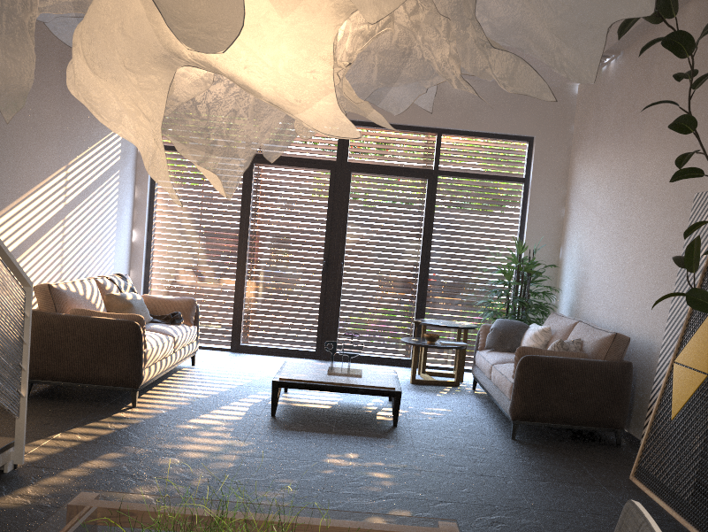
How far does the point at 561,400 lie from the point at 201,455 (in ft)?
9.32

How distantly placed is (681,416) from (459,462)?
152cm

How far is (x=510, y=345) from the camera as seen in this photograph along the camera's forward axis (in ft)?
25.5

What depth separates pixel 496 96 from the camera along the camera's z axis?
30.8ft

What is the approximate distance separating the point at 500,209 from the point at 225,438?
5.30 metres

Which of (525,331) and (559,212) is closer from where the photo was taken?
(525,331)

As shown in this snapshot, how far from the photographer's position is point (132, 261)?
9.48m

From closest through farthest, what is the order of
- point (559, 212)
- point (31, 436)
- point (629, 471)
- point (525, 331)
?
point (31, 436) < point (629, 471) < point (525, 331) < point (559, 212)

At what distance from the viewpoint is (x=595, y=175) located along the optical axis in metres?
8.29

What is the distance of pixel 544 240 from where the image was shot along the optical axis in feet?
30.9

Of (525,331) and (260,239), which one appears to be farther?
(260,239)

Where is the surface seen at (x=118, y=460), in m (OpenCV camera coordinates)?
(-1.42, 1.18, 4.71)

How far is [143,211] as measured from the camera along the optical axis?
31.0 ft

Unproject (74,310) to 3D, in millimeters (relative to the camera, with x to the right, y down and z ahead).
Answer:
(-2208, 352, 6228)

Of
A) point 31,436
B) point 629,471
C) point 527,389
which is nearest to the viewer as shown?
point 31,436

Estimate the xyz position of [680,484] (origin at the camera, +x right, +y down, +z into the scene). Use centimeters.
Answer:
(212, 142, 497)

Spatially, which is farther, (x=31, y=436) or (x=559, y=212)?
(x=559, y=212)

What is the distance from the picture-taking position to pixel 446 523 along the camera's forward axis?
2007mm

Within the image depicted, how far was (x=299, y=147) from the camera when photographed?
9.60m

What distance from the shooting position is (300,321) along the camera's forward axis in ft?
31.7

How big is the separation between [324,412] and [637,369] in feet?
8.71

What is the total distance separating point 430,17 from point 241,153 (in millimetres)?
376

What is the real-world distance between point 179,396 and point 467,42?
19.8ft
